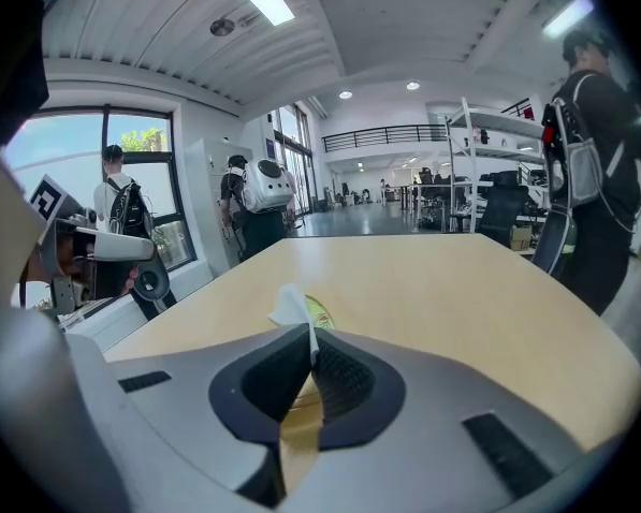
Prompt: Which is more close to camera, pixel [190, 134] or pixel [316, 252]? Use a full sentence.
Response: Of pixel [190, 134] and pixel [316, 252], the shallower in depth is pixel [316, 252].

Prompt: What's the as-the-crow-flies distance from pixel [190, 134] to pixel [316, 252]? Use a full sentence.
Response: In the real scene, pixel [190, 134] and pixel [316, 252] are separated by 2.436 m, point to point.

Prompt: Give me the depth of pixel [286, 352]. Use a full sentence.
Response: From the look of it, pixel [286, 352] is 0.086 m from the camera.

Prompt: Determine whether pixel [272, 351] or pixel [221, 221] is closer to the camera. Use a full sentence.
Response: Of pixel [272, 351] and pixel [221, 221], the shallower in depth is pixel [272, 351].

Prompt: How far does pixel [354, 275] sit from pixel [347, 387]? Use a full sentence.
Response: distance from pixel [347, 387] to pixel [354, 275] is roughly 0.359 m

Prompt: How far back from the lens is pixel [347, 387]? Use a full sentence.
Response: From where the picture was taken, pixel [347, 387] is about 0.079 m away.

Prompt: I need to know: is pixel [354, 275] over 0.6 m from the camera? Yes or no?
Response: No

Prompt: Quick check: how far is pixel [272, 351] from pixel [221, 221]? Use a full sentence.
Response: From pixel [272, 351] to pixel [221, 221] it is 2.020 m.

